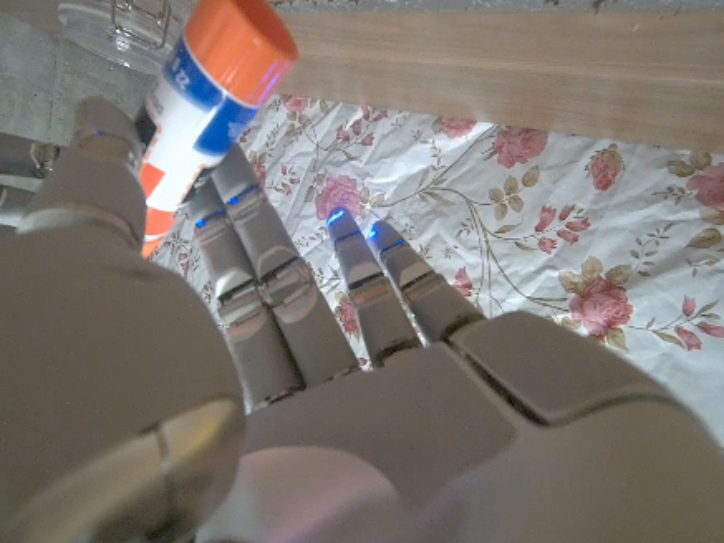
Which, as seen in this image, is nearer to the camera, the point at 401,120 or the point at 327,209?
the point at 401,120

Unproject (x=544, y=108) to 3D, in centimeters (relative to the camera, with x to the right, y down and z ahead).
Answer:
(18.9, -15.7, 41.7)

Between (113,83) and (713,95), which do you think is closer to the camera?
(713,95)

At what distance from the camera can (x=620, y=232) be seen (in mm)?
440

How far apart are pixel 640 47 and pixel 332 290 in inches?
18.09

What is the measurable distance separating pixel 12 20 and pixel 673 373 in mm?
1110

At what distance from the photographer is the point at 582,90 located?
1.155 feet

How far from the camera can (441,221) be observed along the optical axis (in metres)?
0.535

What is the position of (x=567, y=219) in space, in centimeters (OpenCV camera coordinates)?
(24.0, -5.6, 46.5)

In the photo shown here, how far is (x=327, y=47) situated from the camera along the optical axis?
0.401m

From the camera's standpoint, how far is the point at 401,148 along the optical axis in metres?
0.568

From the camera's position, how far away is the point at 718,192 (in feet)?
1.347

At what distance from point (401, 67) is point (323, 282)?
1.090 feet

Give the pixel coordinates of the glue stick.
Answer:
(202,95)

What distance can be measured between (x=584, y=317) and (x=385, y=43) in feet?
1.135

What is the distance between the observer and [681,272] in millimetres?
411

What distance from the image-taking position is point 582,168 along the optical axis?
46.5 centimetres

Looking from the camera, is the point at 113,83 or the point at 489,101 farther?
the point at 113,83
